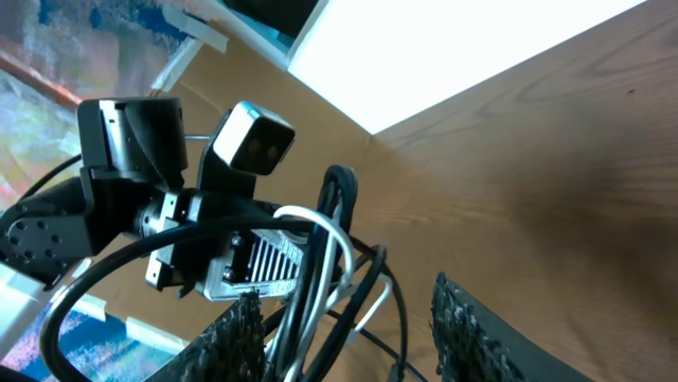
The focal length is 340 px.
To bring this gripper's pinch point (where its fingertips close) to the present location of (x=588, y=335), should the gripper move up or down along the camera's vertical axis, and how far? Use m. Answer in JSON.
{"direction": "down", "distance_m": 0.094}

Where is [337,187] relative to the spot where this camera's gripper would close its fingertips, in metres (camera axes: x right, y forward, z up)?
(0.001, 0.055, 0.036)

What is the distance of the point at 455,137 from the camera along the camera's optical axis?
68.4 cm

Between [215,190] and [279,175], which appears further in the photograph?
[279,175]

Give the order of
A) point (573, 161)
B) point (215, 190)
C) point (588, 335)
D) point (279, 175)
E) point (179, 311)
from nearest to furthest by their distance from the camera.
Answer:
point (215, 190) → point (588, 335) → point (573, 161) → point (179, 311) → point (279, 175)

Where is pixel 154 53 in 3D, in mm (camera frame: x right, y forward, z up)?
(-482, 904, 359)

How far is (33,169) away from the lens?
0.79 meters

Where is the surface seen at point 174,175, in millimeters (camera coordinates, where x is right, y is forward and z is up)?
(-126, 267, 11)

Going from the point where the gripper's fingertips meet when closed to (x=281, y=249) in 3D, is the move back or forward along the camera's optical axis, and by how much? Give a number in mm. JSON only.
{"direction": "forward", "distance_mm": 109}

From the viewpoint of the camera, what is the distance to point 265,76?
3.343ft

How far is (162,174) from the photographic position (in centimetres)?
25.9

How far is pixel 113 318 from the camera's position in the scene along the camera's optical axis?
82.8 cm

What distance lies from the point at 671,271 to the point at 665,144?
0.443 ft

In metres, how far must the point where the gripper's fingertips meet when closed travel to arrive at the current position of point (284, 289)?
0.11

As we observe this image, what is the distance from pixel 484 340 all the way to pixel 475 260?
43.1 centimetres

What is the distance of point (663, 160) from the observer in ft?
1.08

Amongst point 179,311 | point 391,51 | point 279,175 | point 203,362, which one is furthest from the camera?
point 279,175

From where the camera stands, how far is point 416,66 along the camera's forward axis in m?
0.78

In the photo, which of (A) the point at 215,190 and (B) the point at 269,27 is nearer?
(A) the point at 215,190

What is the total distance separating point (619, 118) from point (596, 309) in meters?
0.23

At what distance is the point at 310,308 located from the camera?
126 millimetres

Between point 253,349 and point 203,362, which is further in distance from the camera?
point 253,349

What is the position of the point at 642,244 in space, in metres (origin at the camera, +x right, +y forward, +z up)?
(0.275, 0.305, -0.049)

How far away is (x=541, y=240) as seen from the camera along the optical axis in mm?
393

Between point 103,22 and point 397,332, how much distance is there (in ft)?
3.26

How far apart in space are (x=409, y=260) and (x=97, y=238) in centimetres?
45.6

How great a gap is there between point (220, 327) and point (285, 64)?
106.2cm
